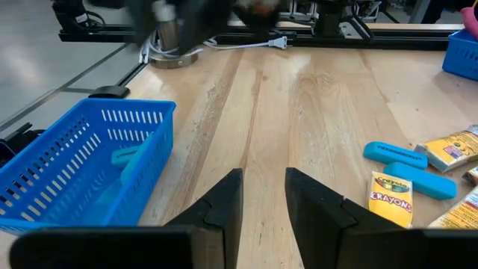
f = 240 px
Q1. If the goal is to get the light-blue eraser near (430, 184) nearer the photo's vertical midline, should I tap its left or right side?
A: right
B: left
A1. A

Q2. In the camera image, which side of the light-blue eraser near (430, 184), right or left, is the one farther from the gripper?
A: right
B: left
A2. A

